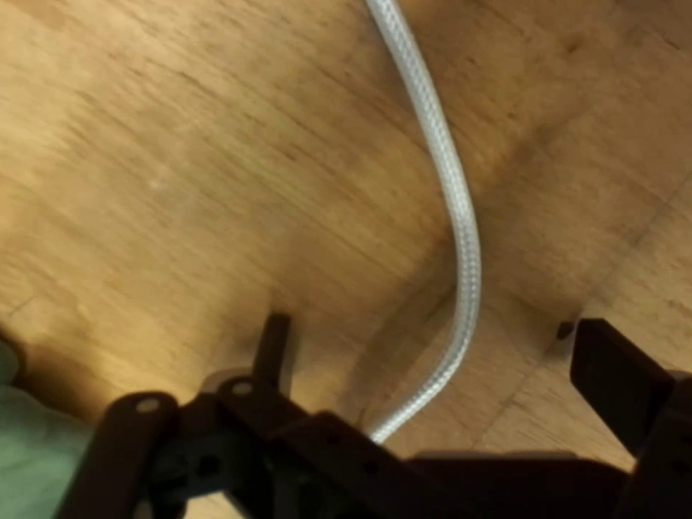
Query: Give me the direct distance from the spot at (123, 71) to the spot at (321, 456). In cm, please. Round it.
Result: 11 cm
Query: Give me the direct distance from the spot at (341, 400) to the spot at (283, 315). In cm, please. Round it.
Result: 4 cm
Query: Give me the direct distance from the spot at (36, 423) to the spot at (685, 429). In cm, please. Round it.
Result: 15 cm
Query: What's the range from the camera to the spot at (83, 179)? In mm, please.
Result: 141 mm
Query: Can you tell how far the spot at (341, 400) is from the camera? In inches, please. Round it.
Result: 7 in
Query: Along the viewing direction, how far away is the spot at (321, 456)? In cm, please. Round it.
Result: 9 cm
